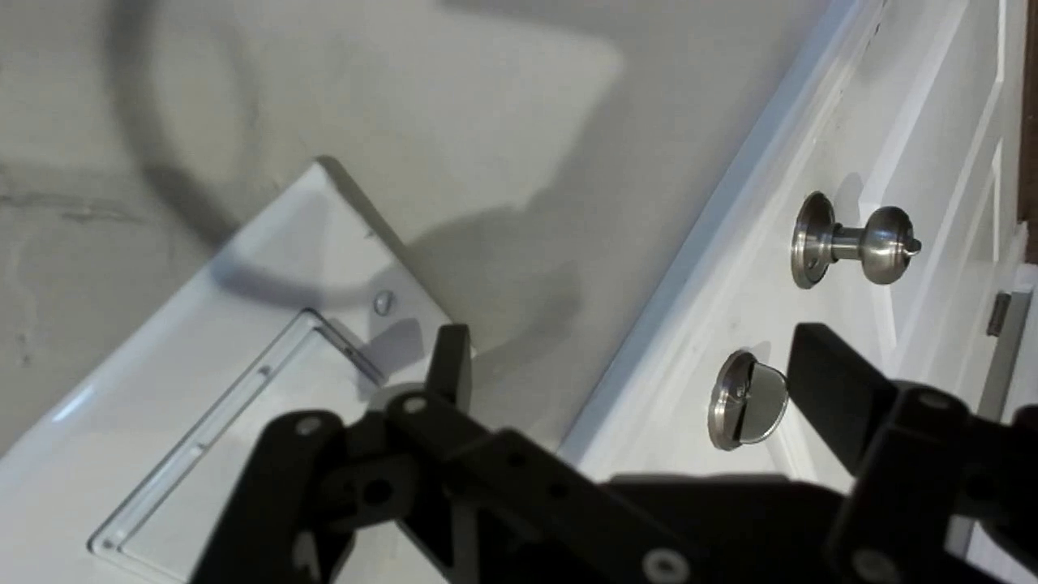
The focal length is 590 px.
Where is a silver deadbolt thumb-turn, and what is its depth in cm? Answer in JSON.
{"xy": [761, 403], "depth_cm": 35.6}
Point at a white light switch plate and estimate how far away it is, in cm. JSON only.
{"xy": [268, 358], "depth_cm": 14.2}
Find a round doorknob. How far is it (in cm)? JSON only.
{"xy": [889, 242], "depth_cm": 37.9}
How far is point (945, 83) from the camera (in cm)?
66.0
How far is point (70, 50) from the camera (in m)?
0.11
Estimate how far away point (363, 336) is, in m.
0.16
